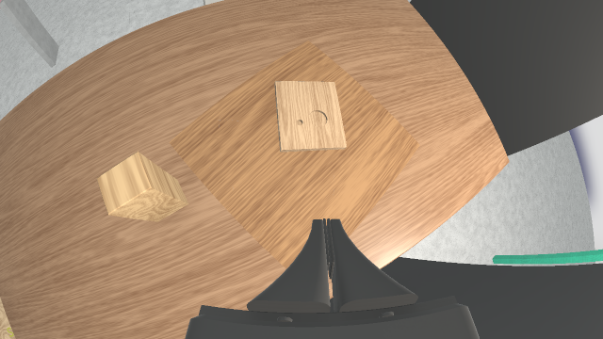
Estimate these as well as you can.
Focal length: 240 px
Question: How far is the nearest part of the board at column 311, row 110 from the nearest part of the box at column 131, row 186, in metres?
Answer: 0.128

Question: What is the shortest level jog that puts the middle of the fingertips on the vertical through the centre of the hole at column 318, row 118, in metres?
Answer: 0.145

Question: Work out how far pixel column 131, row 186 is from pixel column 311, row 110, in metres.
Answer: 0.230

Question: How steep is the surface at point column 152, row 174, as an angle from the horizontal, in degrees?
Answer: 90

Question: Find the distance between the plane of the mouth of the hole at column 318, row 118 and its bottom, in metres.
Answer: 0.004

